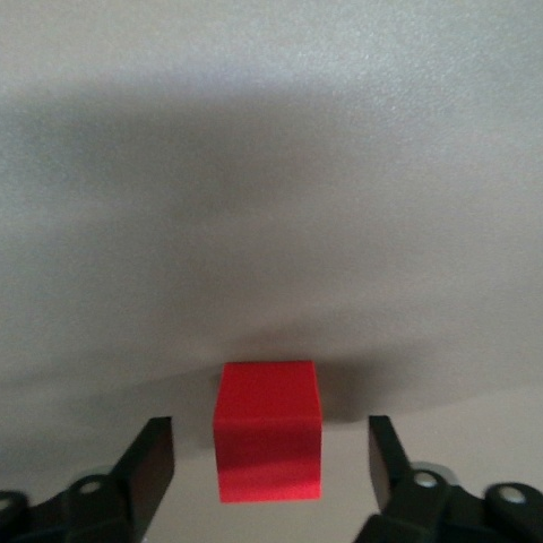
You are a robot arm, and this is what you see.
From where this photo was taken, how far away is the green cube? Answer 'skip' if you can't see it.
skip
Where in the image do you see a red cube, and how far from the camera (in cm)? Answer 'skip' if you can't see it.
[268, 430], 14 cm
